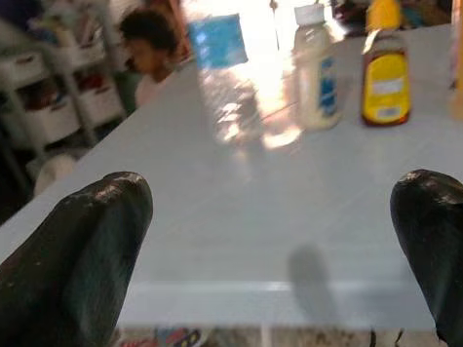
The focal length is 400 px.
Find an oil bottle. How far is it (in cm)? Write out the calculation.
Position in the image: (385, 97)
Edges: (364, 50), (405, 50)
Size in pixels = 405 - 364 = 41 px
Physical size ≈ 4.2 cm
Depth = focal length × physical size / size in pixels = 400 × 4.2 / 41 = 41.0 cm
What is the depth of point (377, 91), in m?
0.423
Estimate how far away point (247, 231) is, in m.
0.313
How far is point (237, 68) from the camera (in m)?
0.437
